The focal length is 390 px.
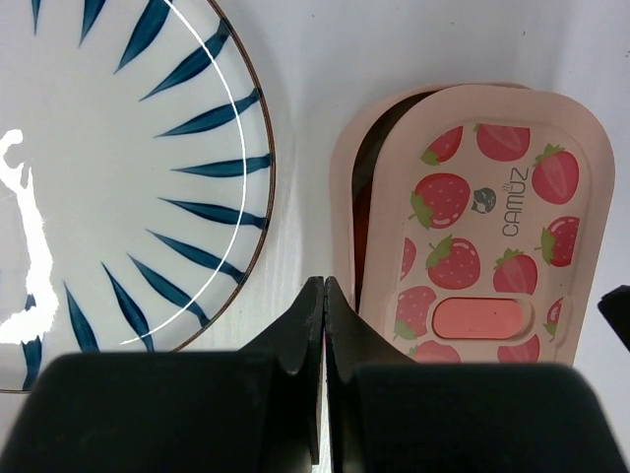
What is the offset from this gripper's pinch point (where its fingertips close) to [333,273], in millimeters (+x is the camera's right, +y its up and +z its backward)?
(6, 0, -55)

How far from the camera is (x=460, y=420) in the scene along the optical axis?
3.1 centimetres

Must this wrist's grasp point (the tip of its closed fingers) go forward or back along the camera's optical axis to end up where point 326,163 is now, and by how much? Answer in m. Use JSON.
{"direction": "forward", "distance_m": 0.039}

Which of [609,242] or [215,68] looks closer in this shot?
[215,68]

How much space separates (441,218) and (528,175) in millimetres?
38

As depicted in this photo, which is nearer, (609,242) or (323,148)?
(323,148)

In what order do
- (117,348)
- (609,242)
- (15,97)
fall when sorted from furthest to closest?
(609,242)
(117,348)
(15,97)

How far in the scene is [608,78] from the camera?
0.671 ft

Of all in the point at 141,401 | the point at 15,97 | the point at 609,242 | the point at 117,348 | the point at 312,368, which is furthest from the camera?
the point at 609,242

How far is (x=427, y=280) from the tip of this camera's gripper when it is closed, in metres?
0.043

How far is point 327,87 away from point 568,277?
0.136m

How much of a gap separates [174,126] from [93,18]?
4.9cm

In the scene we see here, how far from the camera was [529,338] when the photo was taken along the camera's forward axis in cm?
16.9

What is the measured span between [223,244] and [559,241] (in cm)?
14.7

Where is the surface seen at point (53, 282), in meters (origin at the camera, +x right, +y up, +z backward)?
(-0.122, -0.021, -0.174)

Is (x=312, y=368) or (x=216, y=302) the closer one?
(x=312, y=368)

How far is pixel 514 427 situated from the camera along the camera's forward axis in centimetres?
3.0

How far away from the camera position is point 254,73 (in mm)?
164

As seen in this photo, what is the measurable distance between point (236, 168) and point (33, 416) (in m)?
0.150

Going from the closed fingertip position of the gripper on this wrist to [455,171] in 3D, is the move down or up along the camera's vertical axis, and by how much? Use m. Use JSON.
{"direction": "up", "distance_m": 0.044}

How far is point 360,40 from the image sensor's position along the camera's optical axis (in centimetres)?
17.6

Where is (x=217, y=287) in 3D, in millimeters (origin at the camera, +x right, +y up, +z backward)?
(-50, -24, -186)

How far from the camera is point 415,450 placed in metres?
0.030

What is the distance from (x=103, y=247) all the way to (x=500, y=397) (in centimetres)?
18.2

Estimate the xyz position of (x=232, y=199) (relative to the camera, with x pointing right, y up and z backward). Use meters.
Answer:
(-0.040, 0.017, -0.178)

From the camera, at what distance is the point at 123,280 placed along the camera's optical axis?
0.179 metres

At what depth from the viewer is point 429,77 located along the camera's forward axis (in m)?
0.187
